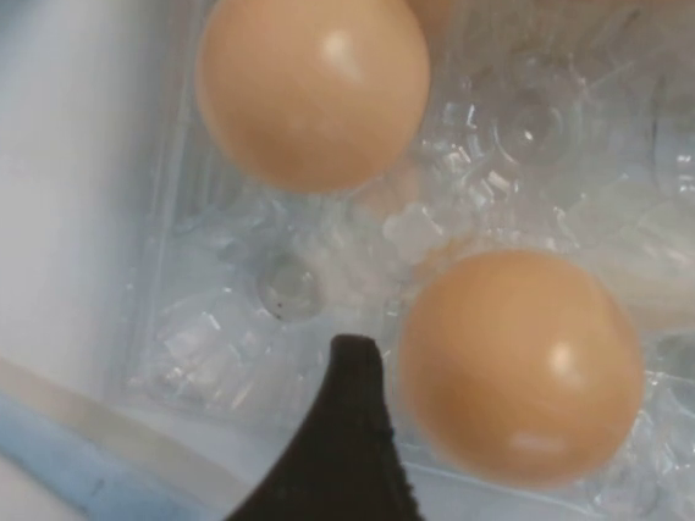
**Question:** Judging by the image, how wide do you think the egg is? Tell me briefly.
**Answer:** About 4.5 cm.

